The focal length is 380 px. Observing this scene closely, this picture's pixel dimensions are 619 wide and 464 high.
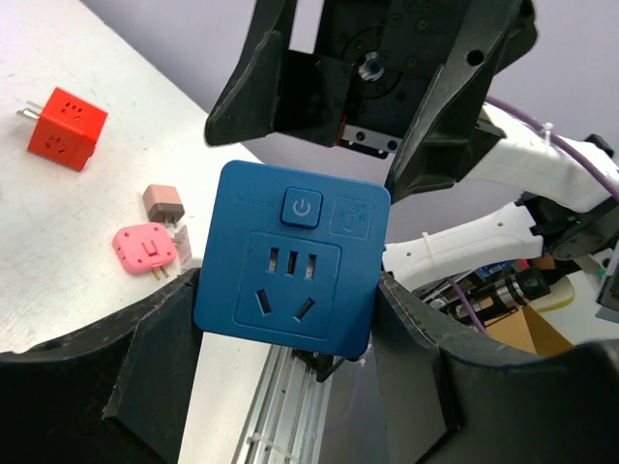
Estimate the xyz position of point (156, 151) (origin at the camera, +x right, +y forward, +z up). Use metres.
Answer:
(-0.218, 0.566, 0.126)

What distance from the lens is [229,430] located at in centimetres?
41.6

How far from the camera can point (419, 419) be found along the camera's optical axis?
0.084 m

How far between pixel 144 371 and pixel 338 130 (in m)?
0.178

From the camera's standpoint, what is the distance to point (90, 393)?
6.7 centimetres

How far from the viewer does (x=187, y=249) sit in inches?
18.78

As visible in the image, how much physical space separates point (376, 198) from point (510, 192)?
729 mm

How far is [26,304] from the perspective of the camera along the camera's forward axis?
13.71 inches

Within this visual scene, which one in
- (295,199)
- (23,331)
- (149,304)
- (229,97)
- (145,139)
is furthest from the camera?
(145,139)

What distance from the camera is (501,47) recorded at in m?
0.169

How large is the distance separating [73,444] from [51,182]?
1.465 feet

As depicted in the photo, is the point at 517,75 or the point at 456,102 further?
the point at 517,75

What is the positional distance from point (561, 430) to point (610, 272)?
0.671 m

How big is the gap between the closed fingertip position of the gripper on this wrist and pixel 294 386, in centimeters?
40.6

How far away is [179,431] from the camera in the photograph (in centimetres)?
11.4

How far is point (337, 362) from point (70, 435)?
0.479m

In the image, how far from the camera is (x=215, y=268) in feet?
0.417

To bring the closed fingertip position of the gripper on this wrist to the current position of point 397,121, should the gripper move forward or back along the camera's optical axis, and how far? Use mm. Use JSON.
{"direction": "forward", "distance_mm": 71}

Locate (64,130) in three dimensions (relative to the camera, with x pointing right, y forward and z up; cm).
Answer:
(-26.0, 41.1, 11.4)

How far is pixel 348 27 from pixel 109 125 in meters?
0.435

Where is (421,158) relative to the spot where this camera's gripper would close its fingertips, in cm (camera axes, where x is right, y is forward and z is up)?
(6.0, 2.5, 5.3)

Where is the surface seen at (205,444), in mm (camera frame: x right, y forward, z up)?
(-100, 390, -216)

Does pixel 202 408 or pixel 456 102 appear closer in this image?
pixel 456 102

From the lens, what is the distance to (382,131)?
8.93 inches

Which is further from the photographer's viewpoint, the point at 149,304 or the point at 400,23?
the point at 400,23

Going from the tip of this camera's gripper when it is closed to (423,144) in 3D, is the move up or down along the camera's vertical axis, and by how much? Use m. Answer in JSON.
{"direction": "up", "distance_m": 0.056}

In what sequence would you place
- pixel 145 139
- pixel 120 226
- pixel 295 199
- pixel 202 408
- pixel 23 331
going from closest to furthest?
pixel 295 199 < pixel 23 331 < pixel 202 408 < pixel 120 226 < pixel 145 139
